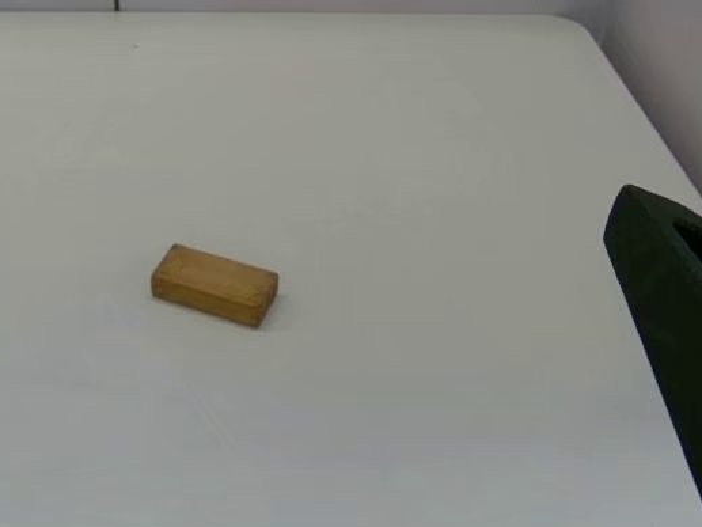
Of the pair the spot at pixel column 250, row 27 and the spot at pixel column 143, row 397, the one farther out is the spot at pixel column 250, row 27.
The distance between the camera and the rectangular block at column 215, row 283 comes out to 0.43 m.
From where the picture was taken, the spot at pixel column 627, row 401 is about 0.42 m away.
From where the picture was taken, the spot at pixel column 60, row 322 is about 0.42 m away.
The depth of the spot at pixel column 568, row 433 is 0.40 m.
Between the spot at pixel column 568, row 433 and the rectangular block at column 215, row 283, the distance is 0.17 m.
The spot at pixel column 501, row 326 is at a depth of 0.45 m.
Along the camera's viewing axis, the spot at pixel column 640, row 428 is 0.41 m out.
